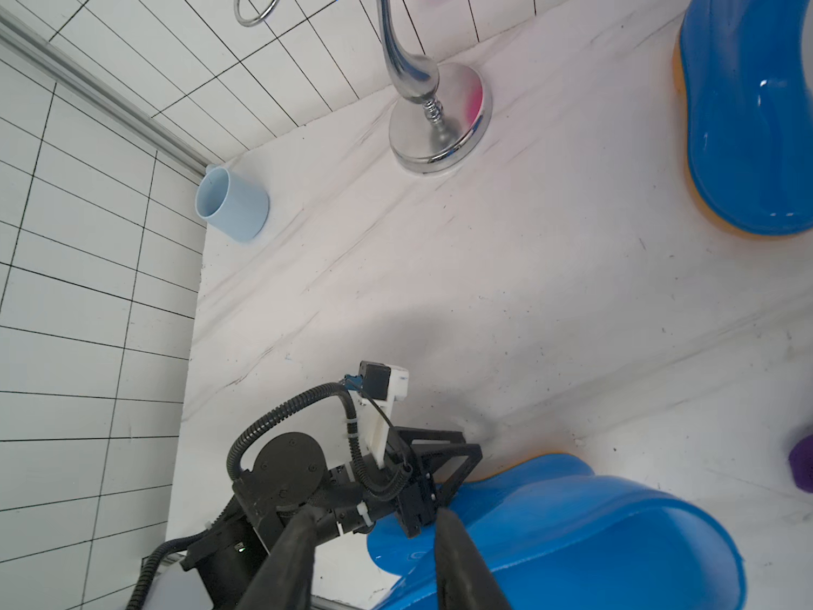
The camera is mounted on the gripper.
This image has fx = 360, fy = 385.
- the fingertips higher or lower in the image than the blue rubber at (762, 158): Lower.
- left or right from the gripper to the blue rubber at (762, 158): Right.
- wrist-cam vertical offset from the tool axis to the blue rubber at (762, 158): 6.8 cm up.
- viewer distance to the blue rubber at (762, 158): 30.4 cm.
